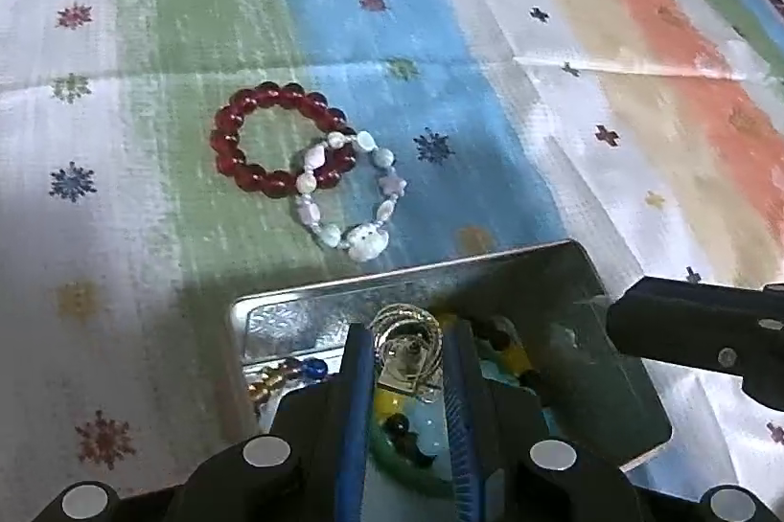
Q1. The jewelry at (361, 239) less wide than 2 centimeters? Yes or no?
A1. No

